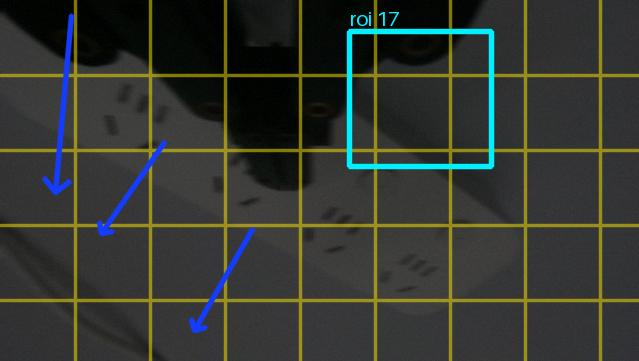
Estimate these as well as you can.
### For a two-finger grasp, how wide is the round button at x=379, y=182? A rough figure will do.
14 mm.

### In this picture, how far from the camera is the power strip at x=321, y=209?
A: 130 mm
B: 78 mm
A

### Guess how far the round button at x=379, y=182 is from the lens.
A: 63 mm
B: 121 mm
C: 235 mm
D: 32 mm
B

